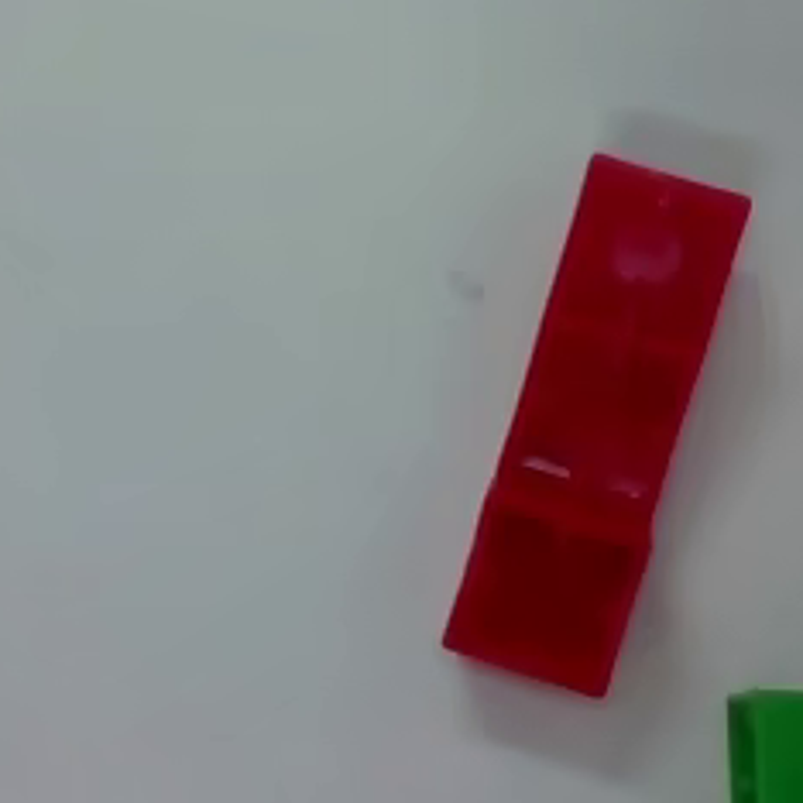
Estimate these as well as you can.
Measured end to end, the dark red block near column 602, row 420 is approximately 5 cm.
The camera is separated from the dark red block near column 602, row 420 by 19 cm.
